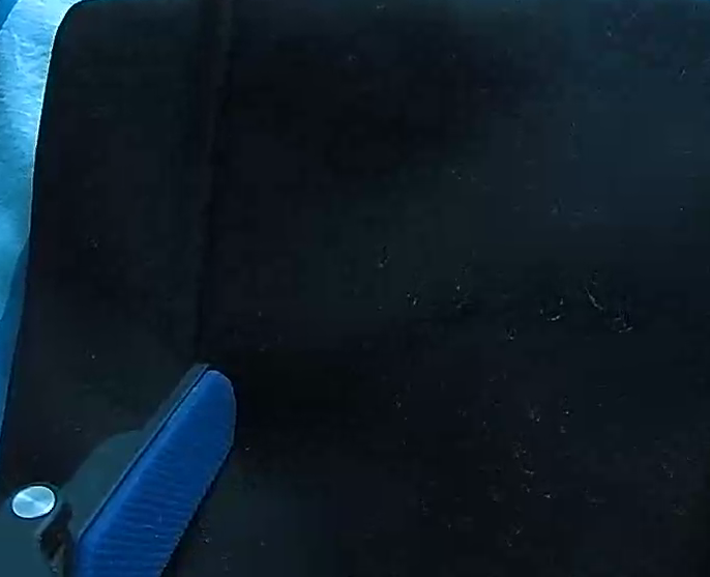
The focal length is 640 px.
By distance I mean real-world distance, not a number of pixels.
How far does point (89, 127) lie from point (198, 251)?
37mm

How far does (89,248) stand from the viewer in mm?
120

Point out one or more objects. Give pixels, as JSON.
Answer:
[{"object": "black pants", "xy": [592, 246]}]

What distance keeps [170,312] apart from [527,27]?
0.301 ft

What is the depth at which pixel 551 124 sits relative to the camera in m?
0.12

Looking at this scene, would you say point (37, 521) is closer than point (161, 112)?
Yes

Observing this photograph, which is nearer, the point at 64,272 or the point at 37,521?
the point at 37,521

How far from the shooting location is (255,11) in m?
0.12

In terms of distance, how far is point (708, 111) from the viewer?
0.12m

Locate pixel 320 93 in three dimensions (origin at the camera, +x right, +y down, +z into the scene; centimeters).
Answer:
(-0.8, -3.8, 12.1)

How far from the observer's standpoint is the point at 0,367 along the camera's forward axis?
5.00 inches

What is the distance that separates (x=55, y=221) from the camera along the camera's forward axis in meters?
0.12

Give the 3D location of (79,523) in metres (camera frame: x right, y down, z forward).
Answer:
(-0.038, 0.032, 0.076)

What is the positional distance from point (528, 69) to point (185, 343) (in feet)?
0.28

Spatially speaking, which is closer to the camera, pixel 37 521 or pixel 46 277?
pixel 37 521

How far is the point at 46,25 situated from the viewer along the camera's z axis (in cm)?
15.4

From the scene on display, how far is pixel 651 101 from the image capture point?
0.12 m

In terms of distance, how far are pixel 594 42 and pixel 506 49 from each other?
0.066 feet
